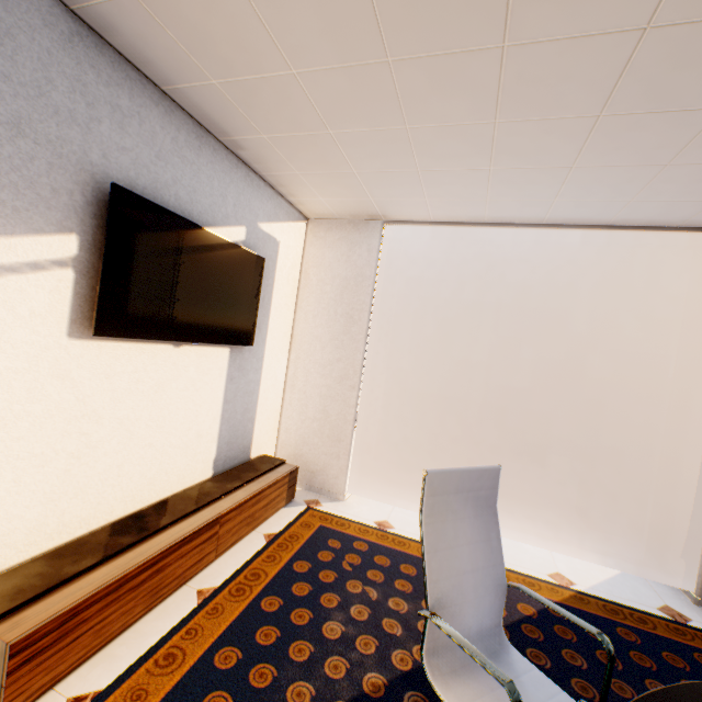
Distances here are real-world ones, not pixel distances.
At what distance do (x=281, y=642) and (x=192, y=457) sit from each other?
4.72ft

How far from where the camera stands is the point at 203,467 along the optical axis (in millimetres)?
2918

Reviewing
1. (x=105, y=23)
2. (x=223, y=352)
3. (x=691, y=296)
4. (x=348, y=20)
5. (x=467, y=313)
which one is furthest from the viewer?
(x=467, y=313)

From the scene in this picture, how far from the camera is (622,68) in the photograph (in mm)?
1509

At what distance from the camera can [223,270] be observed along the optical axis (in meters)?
2.70

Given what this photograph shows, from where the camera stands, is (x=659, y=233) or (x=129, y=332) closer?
(x=129, y=332)

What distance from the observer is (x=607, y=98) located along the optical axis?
1.68 meters

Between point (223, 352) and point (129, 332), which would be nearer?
point (129, 332)

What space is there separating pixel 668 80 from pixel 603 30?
455 millimetres

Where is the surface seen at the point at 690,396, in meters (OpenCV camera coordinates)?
(3.08, 0.41, 3.19)

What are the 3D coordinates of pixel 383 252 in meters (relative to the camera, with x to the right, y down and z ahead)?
(0.35, -1.07, 3.84)

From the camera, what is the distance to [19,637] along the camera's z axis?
1369 mm

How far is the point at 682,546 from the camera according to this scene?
3.04m

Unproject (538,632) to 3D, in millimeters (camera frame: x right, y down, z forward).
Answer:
(1199, 1804, 2250)

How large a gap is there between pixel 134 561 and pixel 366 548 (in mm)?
1726

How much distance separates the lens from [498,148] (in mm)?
2189

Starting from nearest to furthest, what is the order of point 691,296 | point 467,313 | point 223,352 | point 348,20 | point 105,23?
1. point 348,20
2. point 105,23
3. point 223,352
4. point 691,296
5. point 467,313

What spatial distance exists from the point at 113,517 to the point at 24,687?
2.83ft

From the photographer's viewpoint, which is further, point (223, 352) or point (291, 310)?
point (291, 310)

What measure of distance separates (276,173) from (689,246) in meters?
3.78

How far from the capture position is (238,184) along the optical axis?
2838 millimetres

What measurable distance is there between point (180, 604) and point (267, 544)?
2.56 ft

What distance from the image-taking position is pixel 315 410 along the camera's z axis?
388cm
